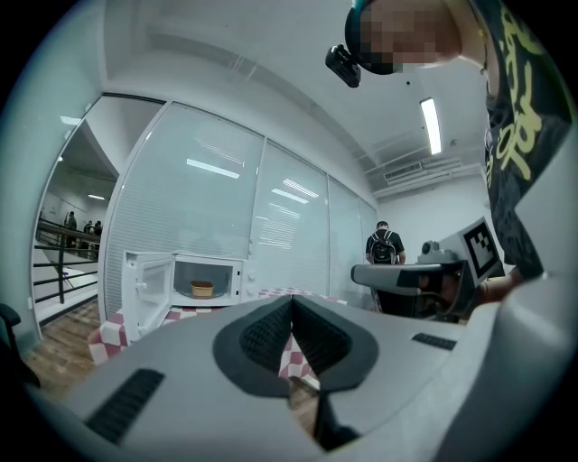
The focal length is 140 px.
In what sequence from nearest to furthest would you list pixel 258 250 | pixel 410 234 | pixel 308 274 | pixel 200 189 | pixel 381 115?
pixel 200 189, pixel 258 250, pixel 308 274, pixel 381 115, pixel 410 234

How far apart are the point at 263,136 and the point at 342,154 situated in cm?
182.9

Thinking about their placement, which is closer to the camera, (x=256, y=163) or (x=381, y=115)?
(x=256, y=163)

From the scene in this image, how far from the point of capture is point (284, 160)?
1533 mm

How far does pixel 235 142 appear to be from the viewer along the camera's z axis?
1175 millimetres

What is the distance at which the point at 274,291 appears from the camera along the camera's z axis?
110.1 cm

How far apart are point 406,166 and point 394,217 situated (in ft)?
4.410

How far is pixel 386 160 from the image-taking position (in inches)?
106.54

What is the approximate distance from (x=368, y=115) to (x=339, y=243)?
93.89 inches

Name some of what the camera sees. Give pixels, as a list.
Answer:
- backpack (386,246)

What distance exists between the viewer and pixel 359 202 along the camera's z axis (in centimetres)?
259.8

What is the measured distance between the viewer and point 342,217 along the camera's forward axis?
209.7 centimetres

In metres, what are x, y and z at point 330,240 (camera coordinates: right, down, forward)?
(0.548, 0.142, 1.821)

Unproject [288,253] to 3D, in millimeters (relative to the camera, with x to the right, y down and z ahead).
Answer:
(-23, 234, 1373)

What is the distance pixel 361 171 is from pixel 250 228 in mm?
3103

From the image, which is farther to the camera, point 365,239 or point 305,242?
point 365,239

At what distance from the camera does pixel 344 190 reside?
2.273 metres

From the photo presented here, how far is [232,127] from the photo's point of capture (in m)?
1.172
